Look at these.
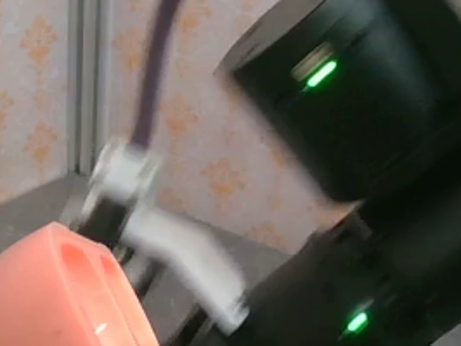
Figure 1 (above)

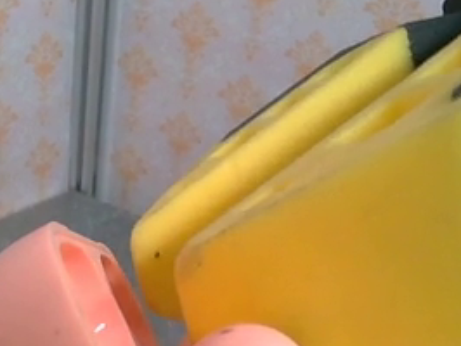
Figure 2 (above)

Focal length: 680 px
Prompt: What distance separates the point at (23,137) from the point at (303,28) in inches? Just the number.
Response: 13.4

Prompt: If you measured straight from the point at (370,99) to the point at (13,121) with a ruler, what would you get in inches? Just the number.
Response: 28.0

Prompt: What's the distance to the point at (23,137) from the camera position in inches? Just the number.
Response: 31.3

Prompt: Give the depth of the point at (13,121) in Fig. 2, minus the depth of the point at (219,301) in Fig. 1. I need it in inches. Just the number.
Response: 21.2

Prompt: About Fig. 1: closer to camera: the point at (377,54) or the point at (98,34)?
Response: point at (377,54)

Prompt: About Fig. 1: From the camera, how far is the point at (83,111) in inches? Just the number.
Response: 34.2

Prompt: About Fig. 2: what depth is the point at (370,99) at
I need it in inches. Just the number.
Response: 4.6

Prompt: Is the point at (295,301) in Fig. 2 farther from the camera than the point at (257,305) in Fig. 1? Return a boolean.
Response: false

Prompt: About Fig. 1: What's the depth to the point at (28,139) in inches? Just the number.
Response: 32.5

